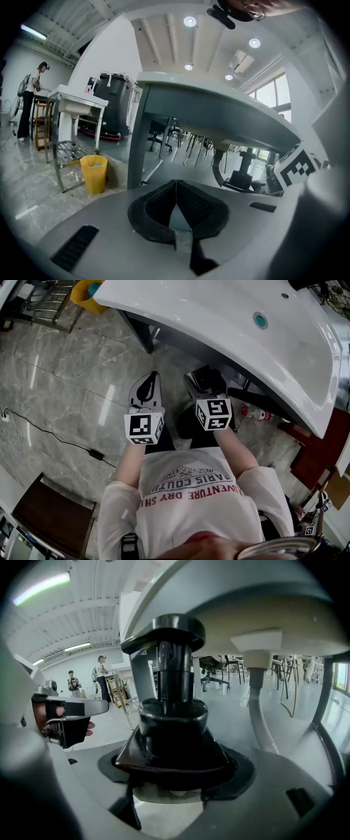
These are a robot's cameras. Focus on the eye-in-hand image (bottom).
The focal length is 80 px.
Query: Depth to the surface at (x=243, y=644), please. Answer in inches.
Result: It's about 4.2in away.
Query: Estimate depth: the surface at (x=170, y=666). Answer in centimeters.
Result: I'd say 7.4cm.
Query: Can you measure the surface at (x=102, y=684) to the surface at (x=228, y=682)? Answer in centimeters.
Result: Around 313.1cm, point to point.
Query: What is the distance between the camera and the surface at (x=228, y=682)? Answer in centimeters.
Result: I'd say 102.9cm.
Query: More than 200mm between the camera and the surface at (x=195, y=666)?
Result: Yes.
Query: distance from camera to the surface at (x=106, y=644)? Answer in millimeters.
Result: The surface at (x=106, y=644) sits about 3012mm away.
